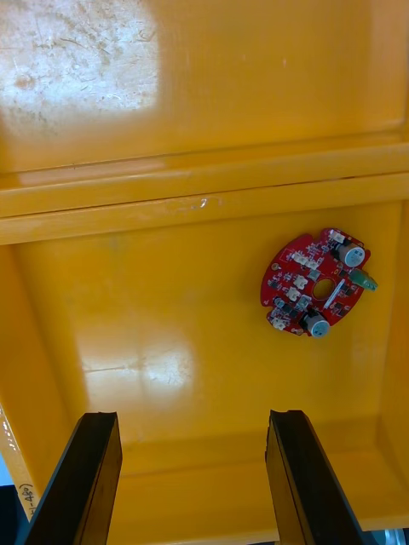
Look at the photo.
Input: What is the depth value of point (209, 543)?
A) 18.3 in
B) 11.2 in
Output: B
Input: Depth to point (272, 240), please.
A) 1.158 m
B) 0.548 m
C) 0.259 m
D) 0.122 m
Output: C
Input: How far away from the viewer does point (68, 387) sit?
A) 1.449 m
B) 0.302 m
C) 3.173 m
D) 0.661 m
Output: B
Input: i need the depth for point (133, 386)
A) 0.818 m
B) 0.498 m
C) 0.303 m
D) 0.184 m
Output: C
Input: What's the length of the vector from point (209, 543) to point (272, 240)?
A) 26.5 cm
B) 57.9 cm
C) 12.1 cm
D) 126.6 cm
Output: A
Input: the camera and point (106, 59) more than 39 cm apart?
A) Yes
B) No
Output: B
